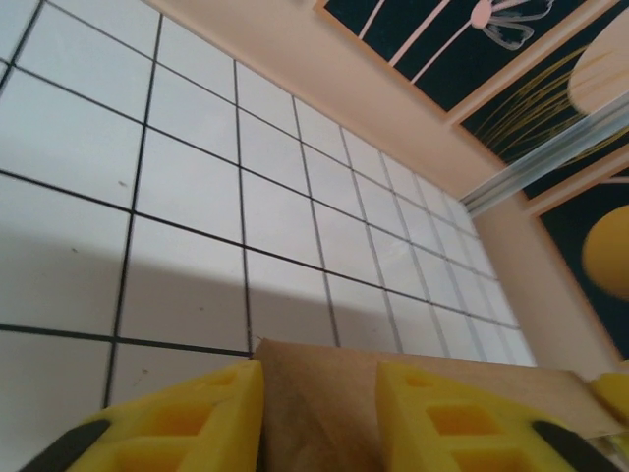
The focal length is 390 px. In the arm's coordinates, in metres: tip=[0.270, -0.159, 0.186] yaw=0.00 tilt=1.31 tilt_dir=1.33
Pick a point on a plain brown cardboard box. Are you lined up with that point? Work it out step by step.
Plain brown cardboard box: pixel (319, 402)
Going straight down, the gripper lands at: (314, 381)
Error right in the image ≈ 0.000 m
Error up in the image ≈ -0.006 m
Image right, in the arm's axes = (cos(yaw), sin(yaw)) = (cos(0.00), sin(0.00)) = (1.000, 0.000)
Image up, in the arm's axes = (-sin(yaw), cos(yaw)) = (0.000, 1.000)
Move = error right × image right + error up × image up = 0.000 × (1.000, 0.000) + (-0.006) × (0.000, 1.000) = (0.000, -0.006) m
Target = tip + move = (0.270, -0.159) + (0.000, -0.006) = (0.270, -0.165) m
Length of the move = √(0.000² + (-0.006)²) = 0.006 m
Lined up (within 0.02 m)? 0.006 < 0.02, so yes
